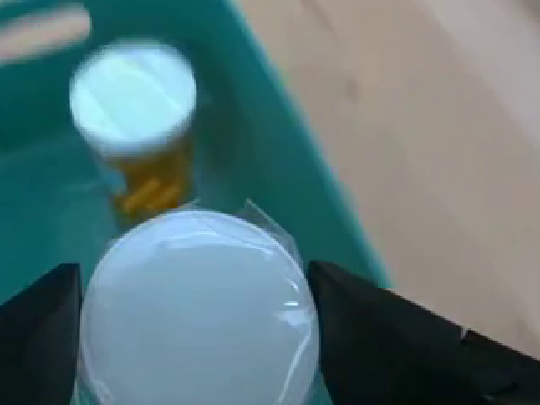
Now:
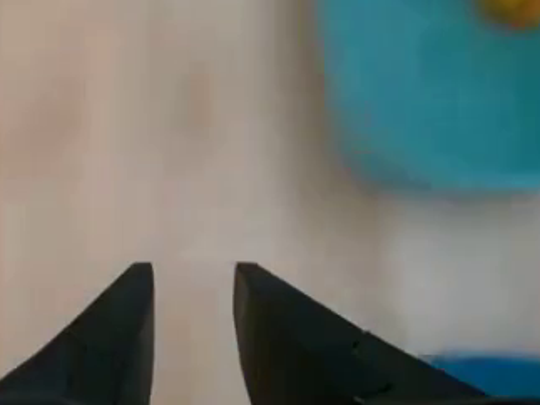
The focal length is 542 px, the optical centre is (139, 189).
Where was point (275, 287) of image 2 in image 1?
on the gripper
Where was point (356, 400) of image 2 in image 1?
on the gripper
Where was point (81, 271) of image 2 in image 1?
out of view
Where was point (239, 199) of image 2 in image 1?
out of view
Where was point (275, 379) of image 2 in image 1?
on the gripper
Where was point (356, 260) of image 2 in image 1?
out of view
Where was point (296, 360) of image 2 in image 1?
on the gripper
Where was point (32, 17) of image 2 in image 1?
out of view
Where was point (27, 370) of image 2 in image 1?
on the gripper
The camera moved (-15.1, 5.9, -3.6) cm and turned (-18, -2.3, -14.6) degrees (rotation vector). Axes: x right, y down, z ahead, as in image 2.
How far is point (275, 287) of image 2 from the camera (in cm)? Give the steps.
Match in image 1: it moves with the camera, so can't triangulate
Estimated depth ≈ 9.1 cm
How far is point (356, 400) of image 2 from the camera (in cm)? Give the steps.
Match in image 1: it moves with the camera, so can't triangulate
Estimated depth ≈ 5.7 cm
